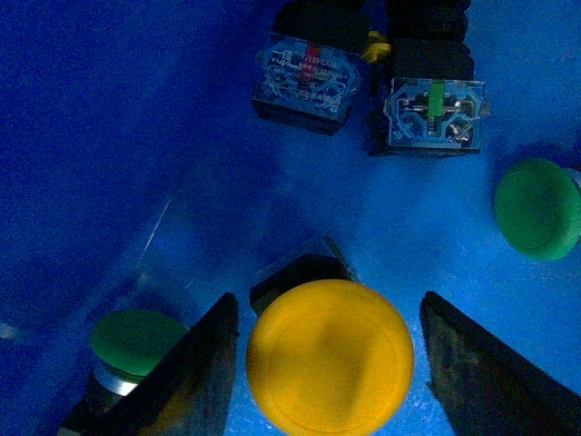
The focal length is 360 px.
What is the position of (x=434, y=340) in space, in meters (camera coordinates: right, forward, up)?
(0.034, 0.085, -0.027)

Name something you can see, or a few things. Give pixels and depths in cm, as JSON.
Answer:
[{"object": "yellow button", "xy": [329, 355], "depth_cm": 7.7}]

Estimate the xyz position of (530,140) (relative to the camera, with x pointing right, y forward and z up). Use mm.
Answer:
(106, 158, 36)

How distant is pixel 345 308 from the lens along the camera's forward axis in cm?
7.8

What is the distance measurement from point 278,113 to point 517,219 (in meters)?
0.100

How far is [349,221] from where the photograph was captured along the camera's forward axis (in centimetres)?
15.4

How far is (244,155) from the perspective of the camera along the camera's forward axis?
15.2cm

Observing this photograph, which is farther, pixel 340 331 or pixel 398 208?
pixel 398 208

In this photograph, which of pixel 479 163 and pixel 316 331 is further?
pixel 479 163

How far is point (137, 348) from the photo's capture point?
0.121 metres

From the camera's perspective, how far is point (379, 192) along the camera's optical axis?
15.5 cm

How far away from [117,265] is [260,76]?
86mm

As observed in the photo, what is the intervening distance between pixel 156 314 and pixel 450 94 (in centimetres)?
13.5

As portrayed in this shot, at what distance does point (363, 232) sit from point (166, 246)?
0.082 meters

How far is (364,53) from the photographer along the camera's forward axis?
127 mm

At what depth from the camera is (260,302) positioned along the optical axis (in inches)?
4.79

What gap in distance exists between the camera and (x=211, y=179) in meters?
0.150
